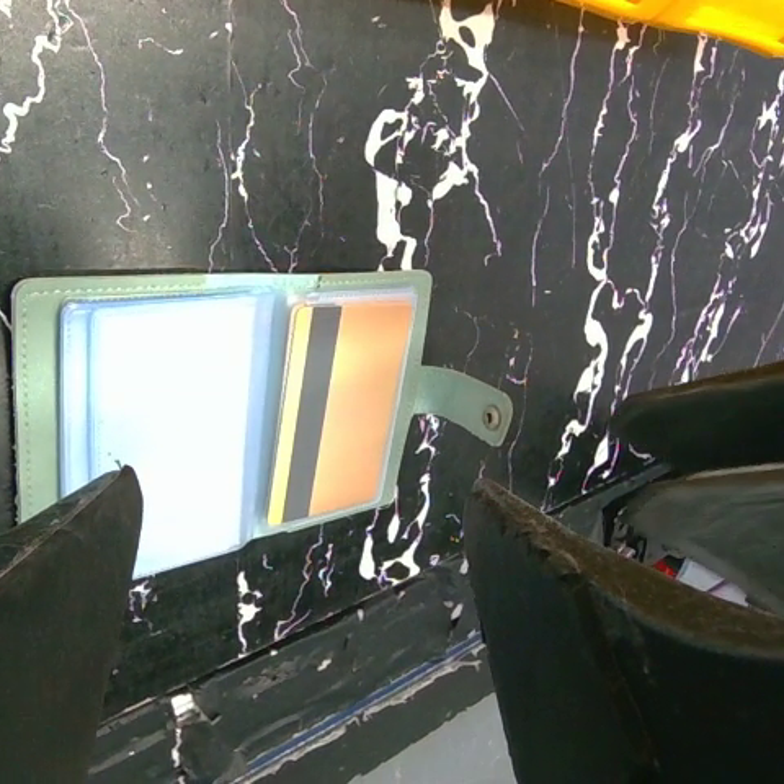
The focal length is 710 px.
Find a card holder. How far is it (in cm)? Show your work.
Position in the image: (245, 384)
Opposite edges: (17, 428), (510, 414)
Size in the image = √((510 - 17)² + (428 - 414)²) = 493 px
True size ≈ 17.4 cm
Distance from the camera = focal length × true size / size in the image = 710 × 17.4 / 493 = 25.1 cm
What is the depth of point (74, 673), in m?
0.107
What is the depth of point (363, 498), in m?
0.296
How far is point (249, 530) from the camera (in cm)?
26.6
